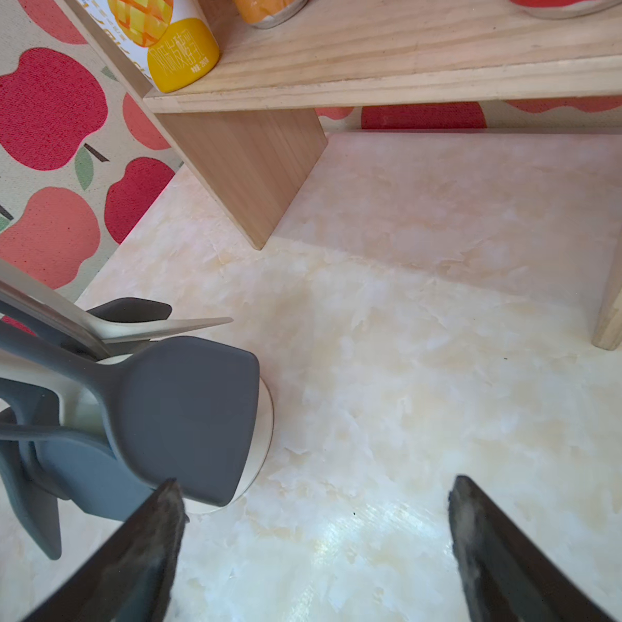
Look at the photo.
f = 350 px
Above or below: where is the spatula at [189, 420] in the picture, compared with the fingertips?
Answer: Above.
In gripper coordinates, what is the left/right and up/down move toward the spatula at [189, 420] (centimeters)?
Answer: 7.9cm left and 7.3cm down.
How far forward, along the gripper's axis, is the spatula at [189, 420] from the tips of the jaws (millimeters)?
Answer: Around 101mm.
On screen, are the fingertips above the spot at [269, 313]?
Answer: No.
